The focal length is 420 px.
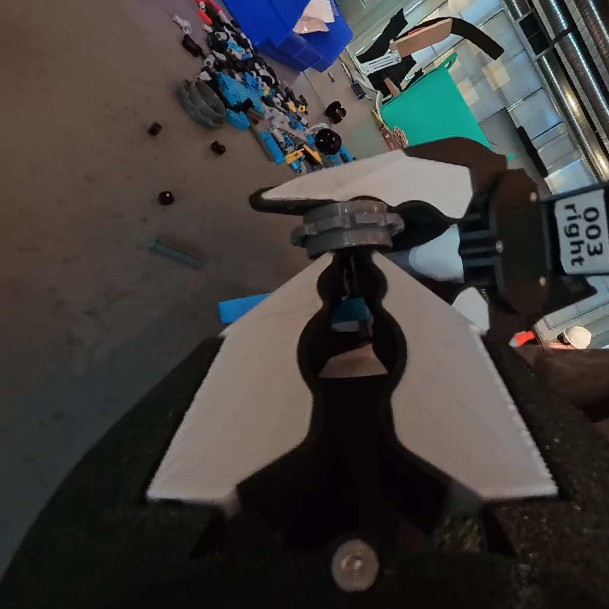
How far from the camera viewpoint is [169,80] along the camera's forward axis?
0.319m

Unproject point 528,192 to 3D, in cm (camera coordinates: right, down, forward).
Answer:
(11.7, -5.8, 19.8)

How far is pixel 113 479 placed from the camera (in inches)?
2.78

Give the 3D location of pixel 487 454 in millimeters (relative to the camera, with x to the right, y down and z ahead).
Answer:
(31, 25, 66)

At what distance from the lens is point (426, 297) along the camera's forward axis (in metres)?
0.104

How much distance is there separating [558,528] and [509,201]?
16.8 cm

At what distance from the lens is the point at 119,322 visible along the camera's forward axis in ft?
0.605

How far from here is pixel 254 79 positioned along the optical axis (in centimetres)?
45.7

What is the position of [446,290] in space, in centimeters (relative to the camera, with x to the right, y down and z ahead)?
(6.5, -0.6, 17.8)

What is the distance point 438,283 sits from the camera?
0.648 feet

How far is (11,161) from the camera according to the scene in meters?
0.182

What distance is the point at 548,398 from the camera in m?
0.075

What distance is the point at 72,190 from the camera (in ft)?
0.650

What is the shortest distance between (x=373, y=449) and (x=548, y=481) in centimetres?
19.5
